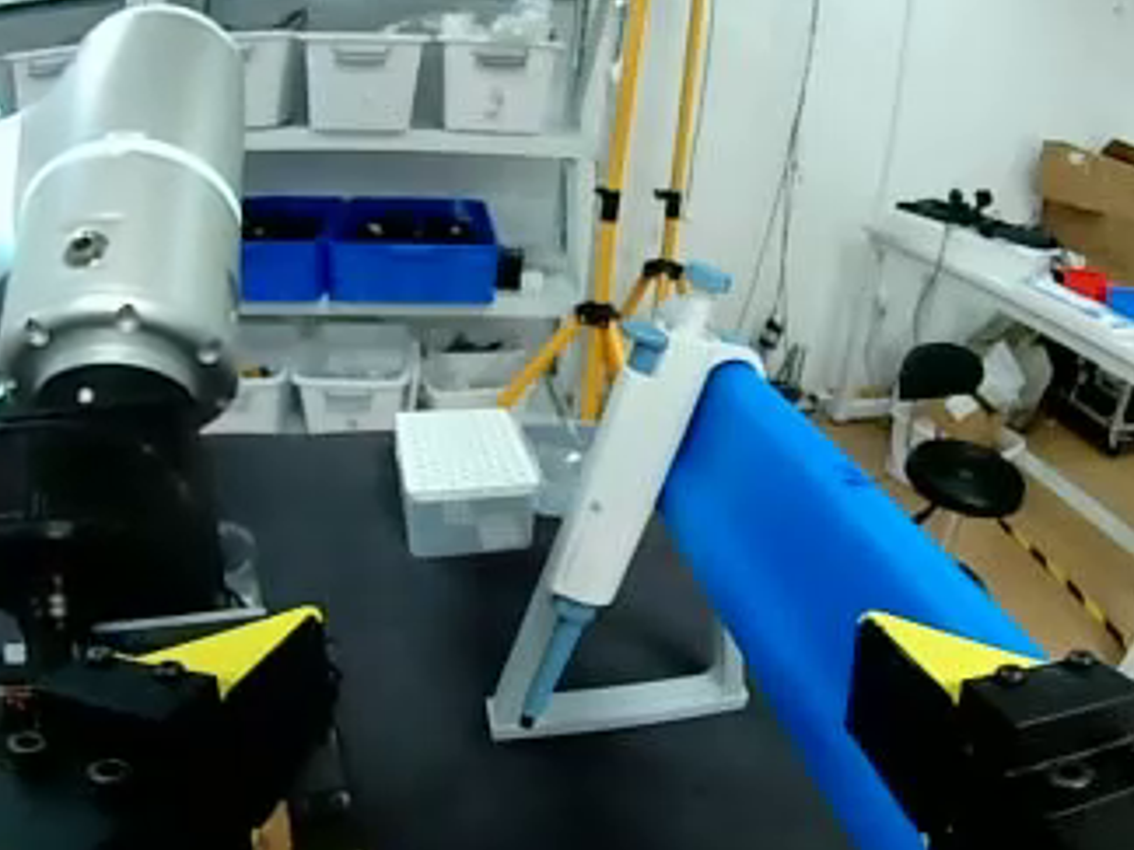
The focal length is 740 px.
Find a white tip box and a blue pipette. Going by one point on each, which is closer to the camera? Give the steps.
White tip box: pixel (470, 477), depth ≈ 55.9 cm
Blue pipette: pixel (638, 463), depth ≈ 28.0 cm
Compare the depths: 28.0 < 55.9
Closer to the camera: blue pipette
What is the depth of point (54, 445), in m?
0.139
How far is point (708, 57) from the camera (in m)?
2.297
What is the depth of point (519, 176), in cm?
231.6
